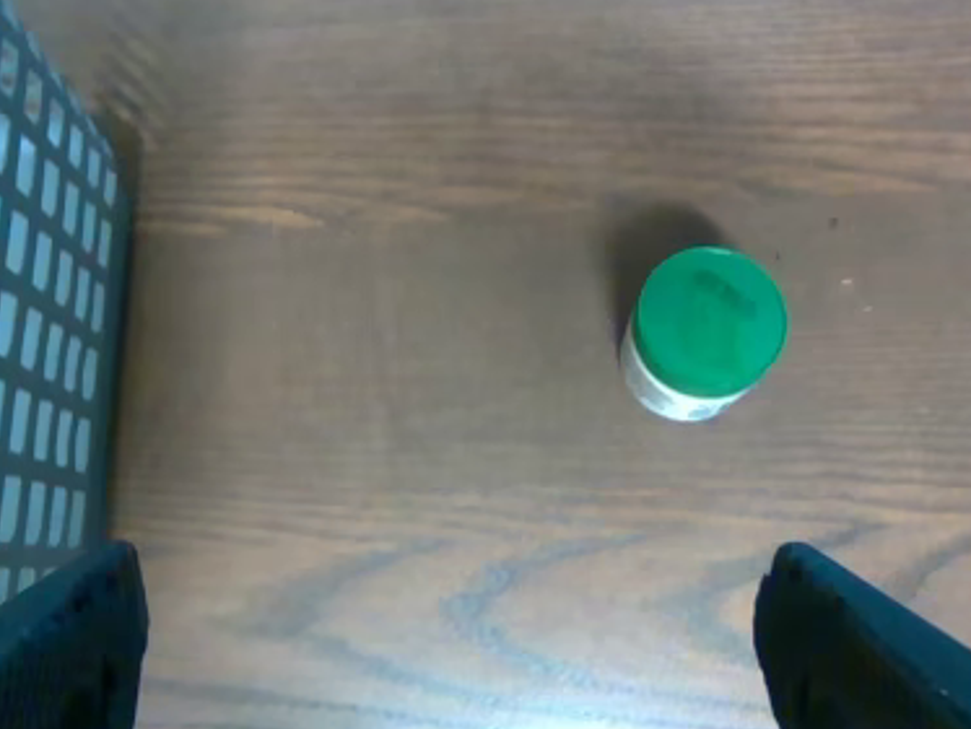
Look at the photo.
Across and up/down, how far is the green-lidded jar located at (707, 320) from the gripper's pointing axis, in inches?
right by 4.6 inches; down by 4.1 inches
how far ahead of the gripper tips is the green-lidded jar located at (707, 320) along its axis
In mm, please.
approximately 259 millimeters
